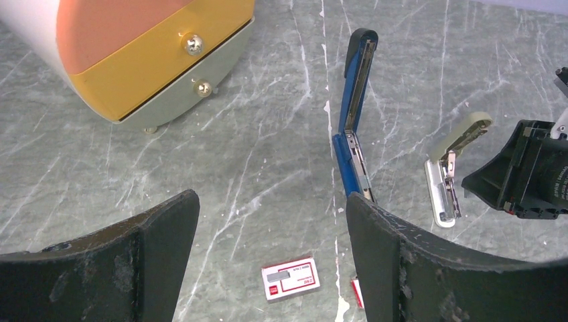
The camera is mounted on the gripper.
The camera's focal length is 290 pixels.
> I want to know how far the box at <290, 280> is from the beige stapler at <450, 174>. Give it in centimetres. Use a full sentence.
The direct distance between the box at <290, 280> and the beige stapler at <450, 174> works out to 27.4 centimetres.
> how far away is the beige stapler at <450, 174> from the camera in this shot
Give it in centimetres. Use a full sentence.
From where the picture was taken, the beige stapler at <450, 174> is about 41.9 centimetres away.
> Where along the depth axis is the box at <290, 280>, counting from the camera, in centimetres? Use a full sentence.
From the viewpoint of this photo, the box at <290, 280> is 35.8 centimetres away.
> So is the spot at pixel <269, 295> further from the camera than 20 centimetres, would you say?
Yep
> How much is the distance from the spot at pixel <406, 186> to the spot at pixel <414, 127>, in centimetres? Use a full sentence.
distance from the spot at pixel <406, 186> to the spot at pixel <414, 127> is roughly 10.5 centimetres
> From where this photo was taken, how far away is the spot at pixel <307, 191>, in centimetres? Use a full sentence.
The z-distance from the camera to the spot at pixel <307, 191> is 41.5 centimetres.
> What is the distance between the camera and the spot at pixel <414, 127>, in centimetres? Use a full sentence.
Measured from the camera, the spot at pixel <414, 127> is 48.0 centimetres away.
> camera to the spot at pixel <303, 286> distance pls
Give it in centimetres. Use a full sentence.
The spot at pixel <303, 286> lies at roughly 35.8 centimetres from the camera.
